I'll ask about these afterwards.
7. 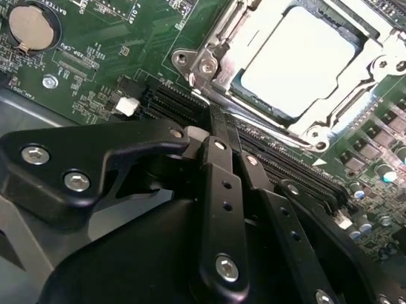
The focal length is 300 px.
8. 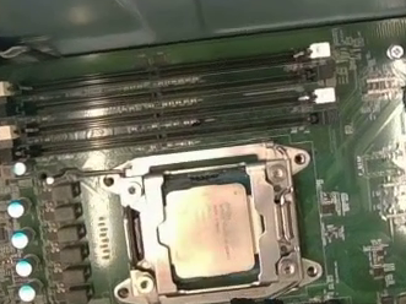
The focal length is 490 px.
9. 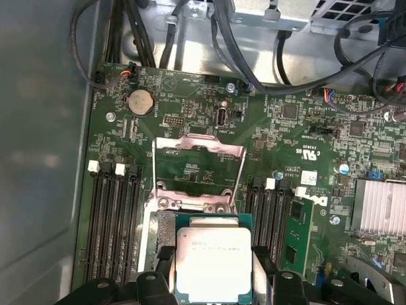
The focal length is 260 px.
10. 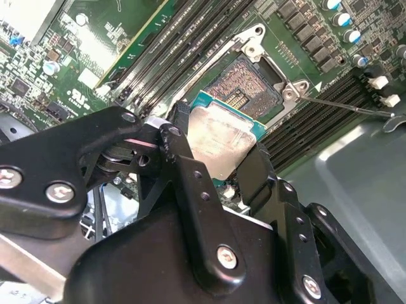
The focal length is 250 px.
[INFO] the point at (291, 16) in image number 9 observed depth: 0.136 m.
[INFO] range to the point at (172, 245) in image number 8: 0.236 m.
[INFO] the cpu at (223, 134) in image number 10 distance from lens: 0.142 m.
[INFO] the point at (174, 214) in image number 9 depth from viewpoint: 0.210 m.
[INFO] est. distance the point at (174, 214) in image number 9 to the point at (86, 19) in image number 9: 0.160 m.
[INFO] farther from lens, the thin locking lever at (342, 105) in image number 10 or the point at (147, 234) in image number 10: The thin locking lever at (342, 105) in image number 10.
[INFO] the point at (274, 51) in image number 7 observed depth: 0.133 m.
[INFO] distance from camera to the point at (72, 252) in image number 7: 0.064 m.
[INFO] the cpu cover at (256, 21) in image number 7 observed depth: 0.126 m.
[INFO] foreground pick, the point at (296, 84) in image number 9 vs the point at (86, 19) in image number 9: The point at (86, 19) in image number 9.
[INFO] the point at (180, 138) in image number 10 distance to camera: 0.109 m.
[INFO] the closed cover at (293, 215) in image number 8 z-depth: 0.234 m.
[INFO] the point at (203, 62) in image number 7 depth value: 0.138 m.
